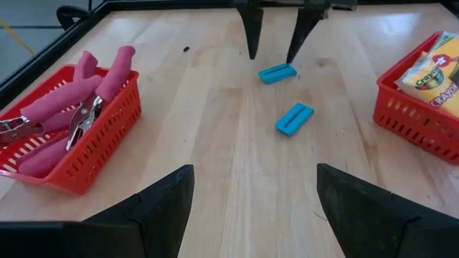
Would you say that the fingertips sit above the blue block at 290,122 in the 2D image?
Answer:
No.
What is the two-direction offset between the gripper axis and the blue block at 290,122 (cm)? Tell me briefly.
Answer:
Go 5.7 centimetres to the right and 2.5 centimetres down.
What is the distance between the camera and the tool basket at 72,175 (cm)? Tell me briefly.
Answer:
That's 21.1 centimetres.
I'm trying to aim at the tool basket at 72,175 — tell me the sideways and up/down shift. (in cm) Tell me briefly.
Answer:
Adjust 15.6 centimetres to the left and 5.5 centimetres down.
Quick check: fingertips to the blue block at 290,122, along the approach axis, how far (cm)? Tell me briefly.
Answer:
Something like 15.7 centimetres.
